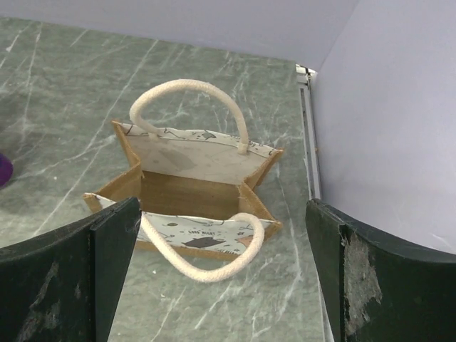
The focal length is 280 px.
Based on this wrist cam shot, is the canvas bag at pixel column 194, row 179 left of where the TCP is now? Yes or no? Yes.
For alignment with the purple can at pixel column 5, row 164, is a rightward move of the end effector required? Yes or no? No.
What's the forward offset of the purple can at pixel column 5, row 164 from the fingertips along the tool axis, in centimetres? 19.0
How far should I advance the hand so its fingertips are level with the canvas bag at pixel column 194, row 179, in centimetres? 21.5
